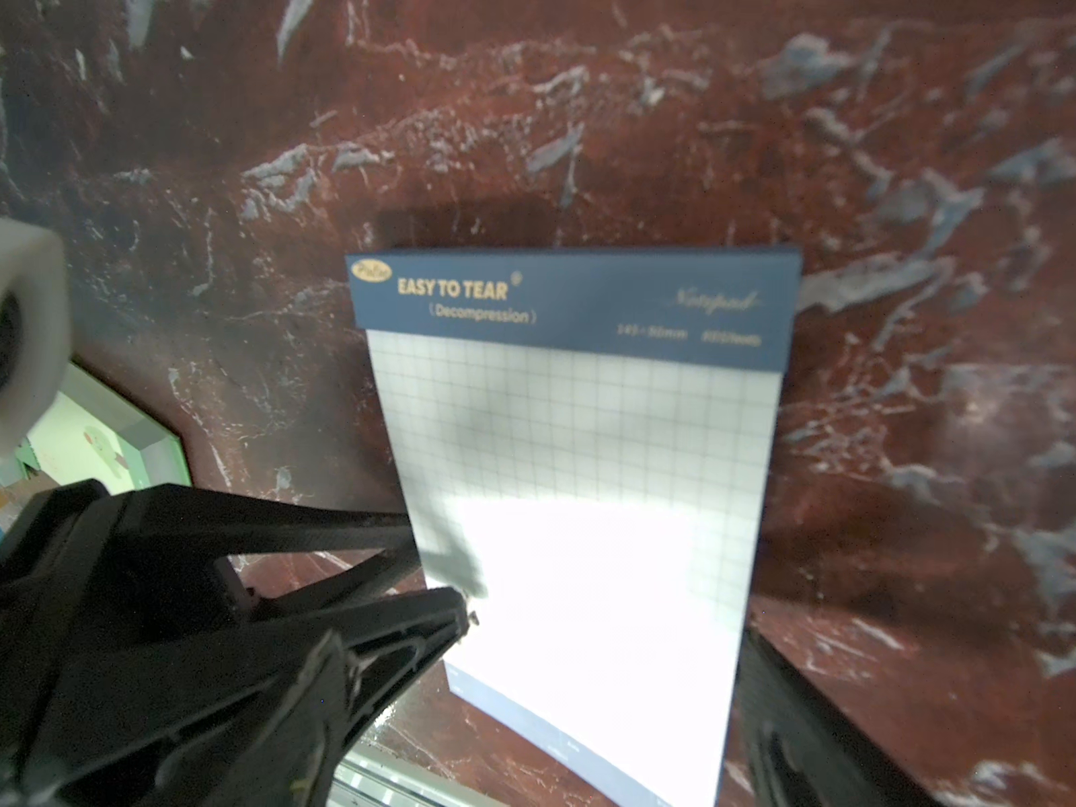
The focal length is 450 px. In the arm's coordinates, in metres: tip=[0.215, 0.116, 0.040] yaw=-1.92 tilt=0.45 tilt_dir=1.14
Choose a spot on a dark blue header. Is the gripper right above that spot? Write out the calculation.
Dark blue header: pixel (697, 306)
Spot straight below the gripper: (576, 581)
Gap right in the picture ≈ 0.020 m
Gap up in the picture ≈ 0.067 m
Picture right, in the arm's axes = (cos(yaw), sin(yaw)) = (cos(-1.92), sin(-1.92)) = (-0.342, -0.940)
Picture up, in the arm's axes = (-sin(yaw), cos(yaw)) = (0.940, -0.342)
Move = gap right * picture right + gap up * picture up = 0.020 * (-0.342, -0.940) + 0.067 * (0.940, -0.342) = (0.056, -0.042) m
New position = tip + move = (0.215, 0.116) + (0.056, -0.042) = (0.271, 0.074) m
Length of the move = sqrt(0.056^2 + (-0.042)^2) = 0.070 m
Lined up (within 0.02 m)? 0.070 >= 0.02, so no
